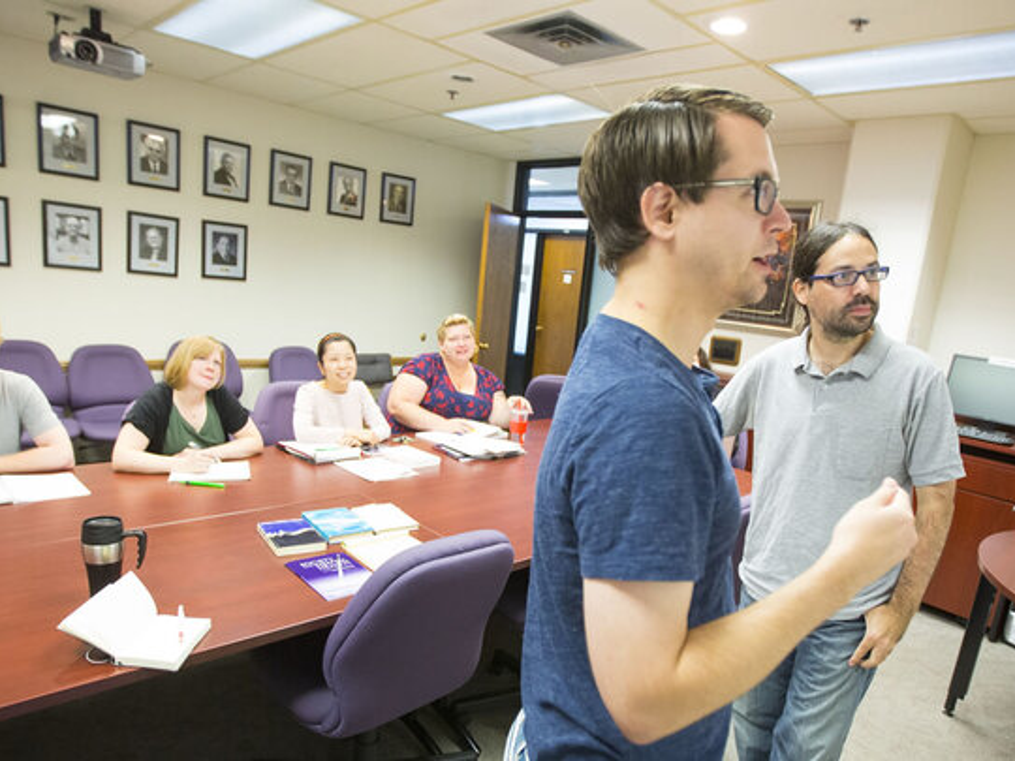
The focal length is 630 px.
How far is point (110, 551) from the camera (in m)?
1.317
